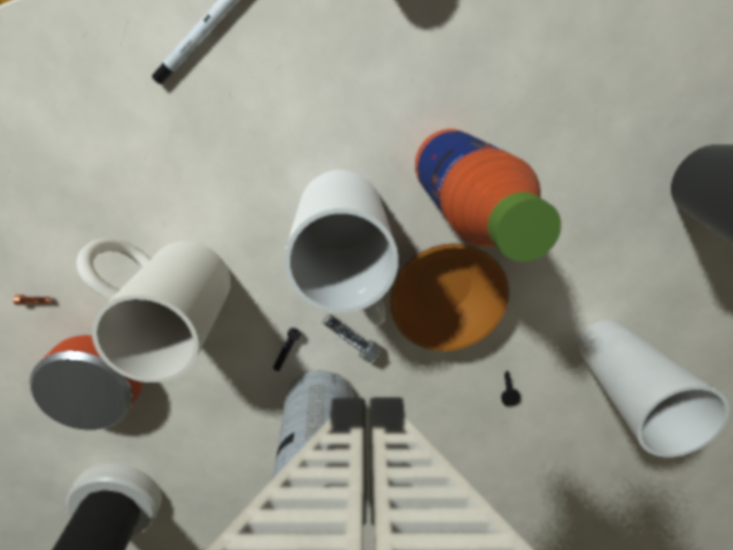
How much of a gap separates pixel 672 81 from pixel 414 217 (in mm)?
219

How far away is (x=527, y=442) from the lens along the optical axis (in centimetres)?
48.8

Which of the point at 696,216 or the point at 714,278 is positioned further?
the point at 714,278

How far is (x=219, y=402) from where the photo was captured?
444mm

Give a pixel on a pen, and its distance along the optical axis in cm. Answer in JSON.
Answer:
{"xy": [197, 36], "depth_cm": 30.8}

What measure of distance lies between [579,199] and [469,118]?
11.9cm

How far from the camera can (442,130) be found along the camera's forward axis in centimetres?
34.9

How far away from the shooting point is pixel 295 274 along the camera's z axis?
0.926 feet

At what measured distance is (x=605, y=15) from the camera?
0.325 metres

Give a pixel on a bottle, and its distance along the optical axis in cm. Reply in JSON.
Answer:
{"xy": [486, 195], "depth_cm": 22.6}

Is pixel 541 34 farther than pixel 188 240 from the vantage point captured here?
No

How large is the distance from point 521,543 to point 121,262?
38.6 centimetres

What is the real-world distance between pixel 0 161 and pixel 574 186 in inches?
17.72

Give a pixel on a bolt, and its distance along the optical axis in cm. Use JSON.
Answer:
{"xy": [353, 339], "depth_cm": 40.6}

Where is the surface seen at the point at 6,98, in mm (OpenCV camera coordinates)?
(-259, -127, 324)

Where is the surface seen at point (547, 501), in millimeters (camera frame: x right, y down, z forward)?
(210, 263, 528)

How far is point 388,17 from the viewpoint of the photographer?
318 millimetres

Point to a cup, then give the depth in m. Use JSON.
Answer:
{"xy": [648, 384], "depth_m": 0.342}

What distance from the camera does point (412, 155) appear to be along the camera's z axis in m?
0.357

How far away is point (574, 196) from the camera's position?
37.9 centimetres

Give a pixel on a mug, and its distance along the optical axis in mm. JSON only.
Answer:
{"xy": [342, 247], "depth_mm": 381}

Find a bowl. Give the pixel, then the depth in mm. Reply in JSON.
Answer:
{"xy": [449, 298], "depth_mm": 407}

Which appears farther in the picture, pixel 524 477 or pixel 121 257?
pixel 524 477
